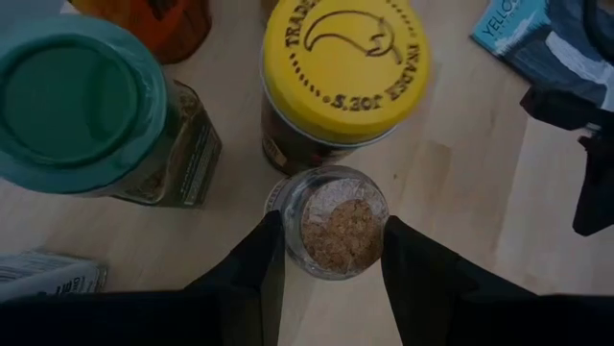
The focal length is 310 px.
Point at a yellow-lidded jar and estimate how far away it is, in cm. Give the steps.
Position in the image: (344, 66)
Opposite edges: (263, 73), (429, 73)
Apparent size = 429 - 263 = 166 px
True size ≈ 4.6 cm
Depth = focal length × true size / apparent size = 310 × 4.6 / 166 = 8.6 cm
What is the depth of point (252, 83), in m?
0.19
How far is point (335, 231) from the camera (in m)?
0.10
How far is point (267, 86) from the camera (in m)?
0.09
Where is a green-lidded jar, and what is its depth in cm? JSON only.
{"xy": [82, 101], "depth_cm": 7.7}
